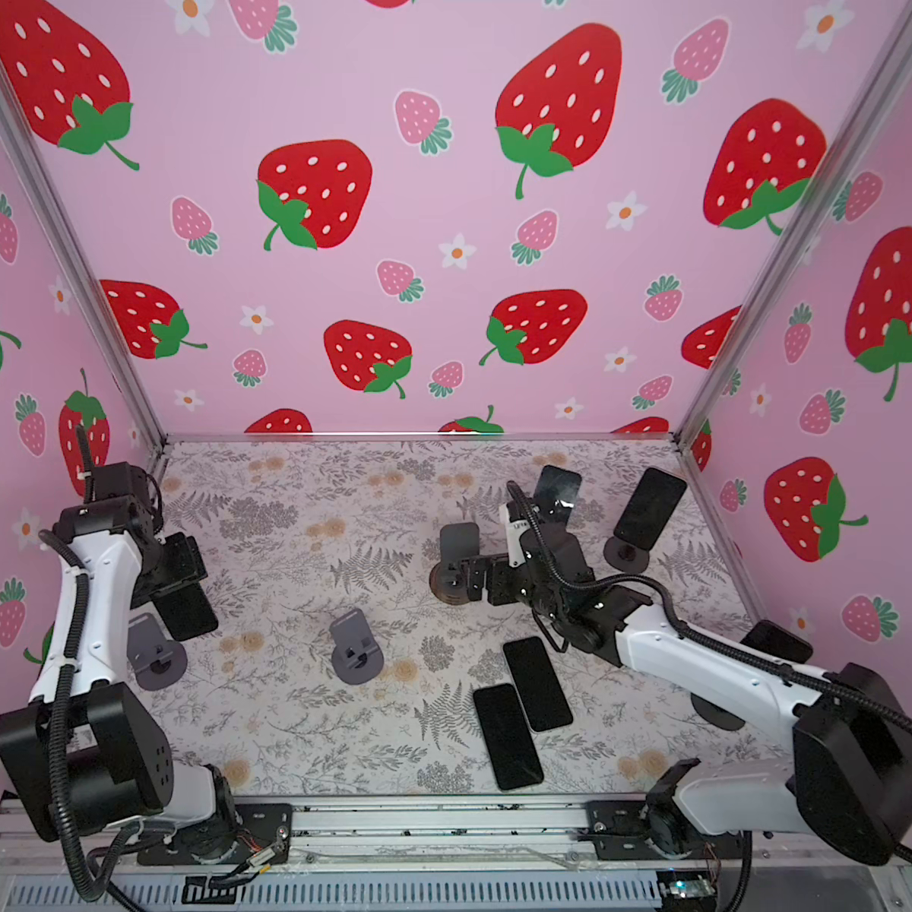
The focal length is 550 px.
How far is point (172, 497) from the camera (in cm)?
113.3
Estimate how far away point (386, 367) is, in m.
1.138
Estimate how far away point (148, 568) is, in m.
0.668
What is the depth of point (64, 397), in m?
0.947
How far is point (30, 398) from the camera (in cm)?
84.5
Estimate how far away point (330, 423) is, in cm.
125.7
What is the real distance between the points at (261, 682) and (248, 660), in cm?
4.6
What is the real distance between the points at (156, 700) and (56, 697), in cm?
51.1
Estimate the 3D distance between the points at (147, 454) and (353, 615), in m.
0.698
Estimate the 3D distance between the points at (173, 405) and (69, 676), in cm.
86.7
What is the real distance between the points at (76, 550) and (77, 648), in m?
0.120
